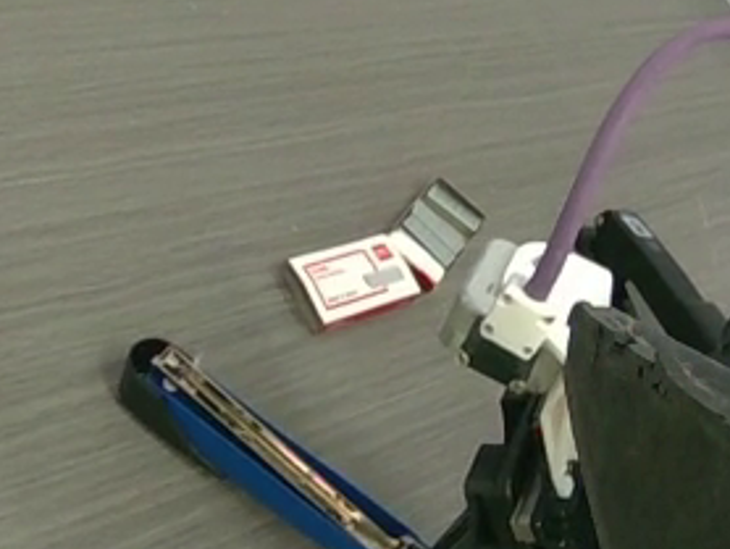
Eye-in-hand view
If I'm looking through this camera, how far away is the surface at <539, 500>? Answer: 34.6 centimetres.
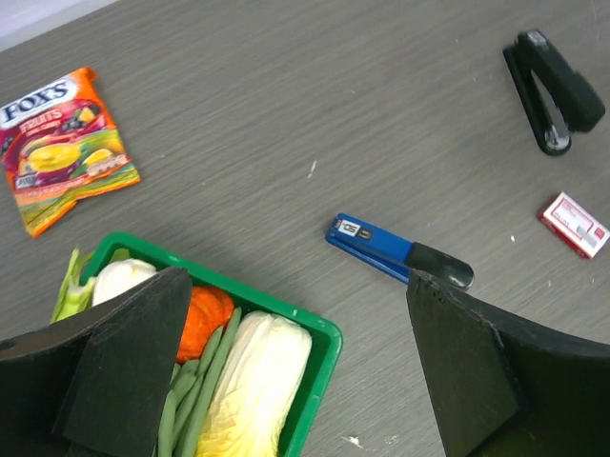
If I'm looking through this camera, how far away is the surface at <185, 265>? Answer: 34.7 centimetres.
